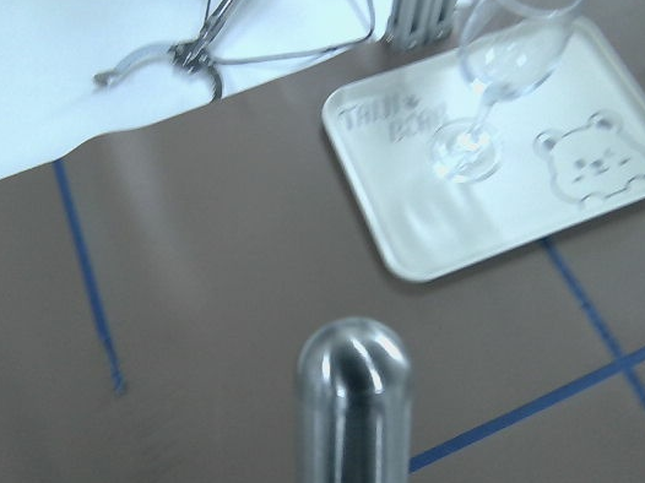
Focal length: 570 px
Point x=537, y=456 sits 43.2 centimeters from the camera.
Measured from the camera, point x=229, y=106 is 55.9 centimeters away.
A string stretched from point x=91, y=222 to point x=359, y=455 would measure 46.6 centimeters.
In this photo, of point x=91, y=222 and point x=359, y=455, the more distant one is point x=91, y=222.
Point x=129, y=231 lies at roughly 50.9 centimeters from the camera.
